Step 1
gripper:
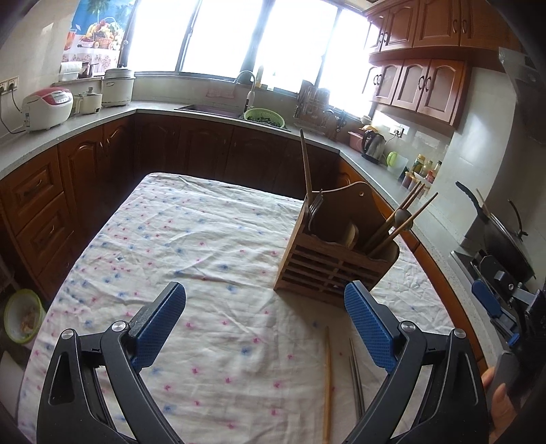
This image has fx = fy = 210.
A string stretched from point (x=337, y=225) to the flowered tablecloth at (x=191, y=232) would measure 251 mm.
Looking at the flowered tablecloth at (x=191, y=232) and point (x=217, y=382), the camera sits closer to point (x=217, y=382).
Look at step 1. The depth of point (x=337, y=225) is 300 mm.
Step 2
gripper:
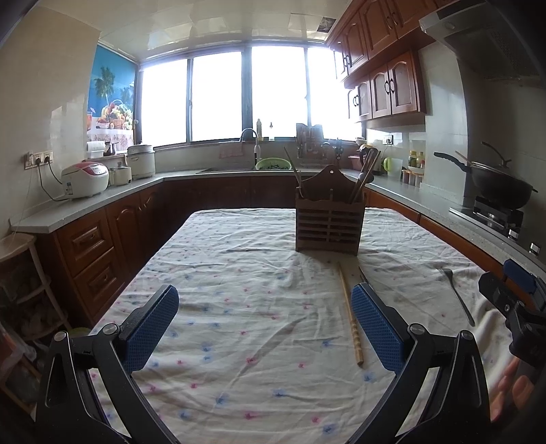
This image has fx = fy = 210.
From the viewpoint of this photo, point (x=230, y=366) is 194 mm away.
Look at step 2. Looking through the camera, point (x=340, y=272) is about 368 mm away.
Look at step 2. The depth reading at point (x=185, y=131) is 2118 mm.
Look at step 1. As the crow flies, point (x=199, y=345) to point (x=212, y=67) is 2149 mm.
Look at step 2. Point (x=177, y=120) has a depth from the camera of 2080 mm.
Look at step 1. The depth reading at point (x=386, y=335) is 64 mm.
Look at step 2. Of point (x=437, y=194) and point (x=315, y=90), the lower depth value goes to point (x=437, y=194).
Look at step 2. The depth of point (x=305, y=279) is 358 mm.
